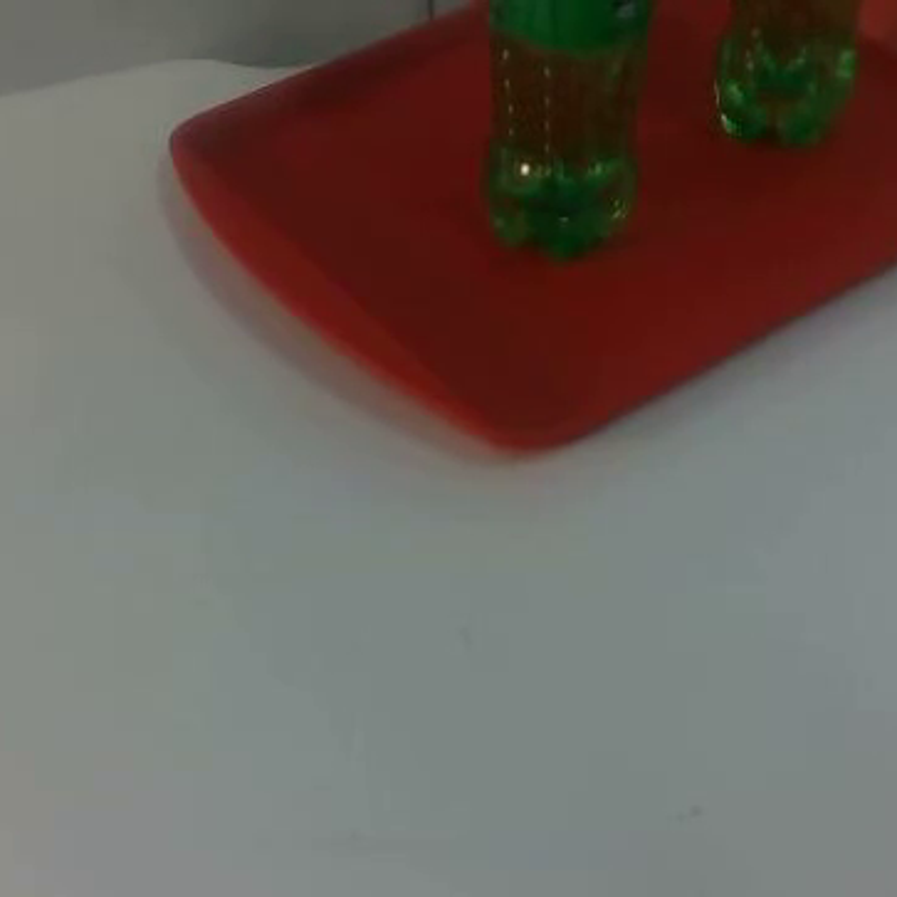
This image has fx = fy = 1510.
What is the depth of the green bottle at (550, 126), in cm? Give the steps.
Actual size ~ 5.6 cm
Opposite edges: (491, 125), (632, 129)
Apparent size = sqrt((632 - 491)**2 + (129 - 125)**2) = 141 px
Depth = focal length * actual size / apparent size = 1510 * 5.6 / 141 = 60.0 cm
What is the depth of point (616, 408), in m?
0.571
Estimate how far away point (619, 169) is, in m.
0.619
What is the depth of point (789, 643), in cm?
50.7
